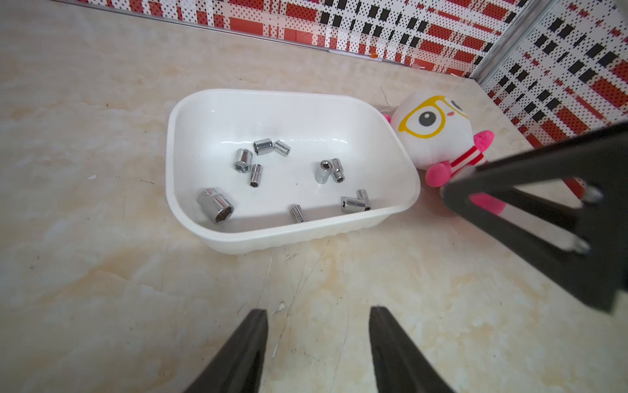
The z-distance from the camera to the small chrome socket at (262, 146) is 27.9 centimetres.
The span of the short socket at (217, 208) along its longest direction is 3.5 centimetres.
